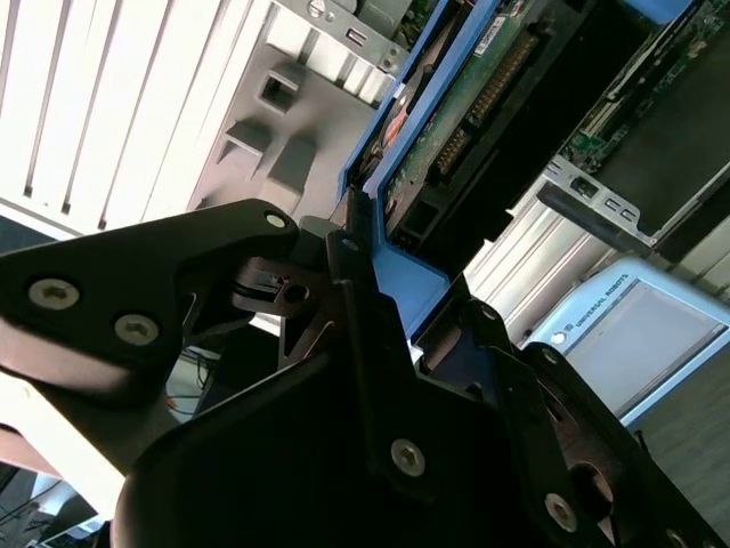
Q1. 0.2 m: is the spot at pixel <686, 246> farther than that from the camera? Answer in JSON.
A1. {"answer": true}

Q2. Estimate how far from the lens the spot at pixel <225, 413> is. Give it in metres. Answer in JSON.
A2. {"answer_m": 0.066}

Q3. What's the distance to the disk at pixel <456, 127> from the camera position? Give it in metres. Answer in JSON.
A3. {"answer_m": 0.123}

Q4. Which has the larger distance to the camera, the spot at pixel <643, 251> or the spot at pixel <575, 272>? Answer in JSON.
A4. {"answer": "spot at pixel <575, 272>"}

